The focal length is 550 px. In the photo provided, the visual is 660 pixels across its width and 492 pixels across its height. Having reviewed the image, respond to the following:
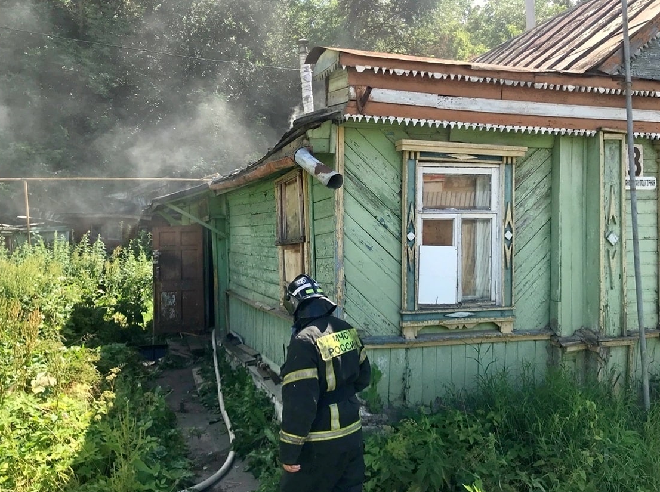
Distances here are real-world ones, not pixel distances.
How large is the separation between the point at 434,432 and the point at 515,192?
2527 millimetres

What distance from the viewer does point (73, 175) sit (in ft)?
76.1

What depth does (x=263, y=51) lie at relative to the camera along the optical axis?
28.4 m

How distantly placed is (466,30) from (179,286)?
31.1 meters

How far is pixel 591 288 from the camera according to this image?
18.8ft

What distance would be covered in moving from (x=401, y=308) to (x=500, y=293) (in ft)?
3.53

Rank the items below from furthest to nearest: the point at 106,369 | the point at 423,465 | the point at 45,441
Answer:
1. the point at 106,369
2. the point at 45,441
3. the point at 423,465

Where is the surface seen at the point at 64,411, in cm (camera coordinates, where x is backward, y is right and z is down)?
(-569, -277, 173)

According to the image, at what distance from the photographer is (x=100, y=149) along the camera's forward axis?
24.3 metres

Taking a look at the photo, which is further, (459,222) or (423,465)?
(459,222)

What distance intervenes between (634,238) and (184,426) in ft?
18.1

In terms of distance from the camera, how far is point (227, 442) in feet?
20.8

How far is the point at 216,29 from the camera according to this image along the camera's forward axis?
2766cm

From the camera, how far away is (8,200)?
22.0m

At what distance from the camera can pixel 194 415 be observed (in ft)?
24.0

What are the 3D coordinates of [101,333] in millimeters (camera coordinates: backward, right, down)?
(-9993, -4184, 1602)

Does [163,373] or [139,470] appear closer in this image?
[139,470]

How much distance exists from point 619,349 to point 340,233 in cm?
324

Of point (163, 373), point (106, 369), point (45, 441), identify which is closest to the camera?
point (45, 441)

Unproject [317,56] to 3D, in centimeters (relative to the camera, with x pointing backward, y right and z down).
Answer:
(-504, -12, -175)

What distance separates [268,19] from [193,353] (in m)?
22.9

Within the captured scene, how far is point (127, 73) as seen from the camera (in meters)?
25.2

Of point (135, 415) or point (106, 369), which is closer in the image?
point (135, 415)
